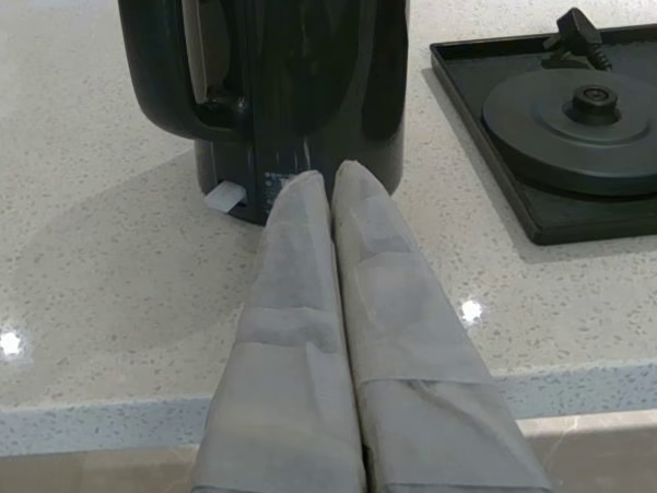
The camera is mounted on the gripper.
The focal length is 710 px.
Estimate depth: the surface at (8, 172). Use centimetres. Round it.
48 cm, roughly.

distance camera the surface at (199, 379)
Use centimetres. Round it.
I'd estimate 35 cm.

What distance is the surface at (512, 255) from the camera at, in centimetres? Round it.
It's 42 cm away.

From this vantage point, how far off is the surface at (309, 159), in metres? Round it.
That's 0.39 m.

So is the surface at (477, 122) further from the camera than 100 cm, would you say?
No.

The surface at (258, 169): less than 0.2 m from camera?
No.

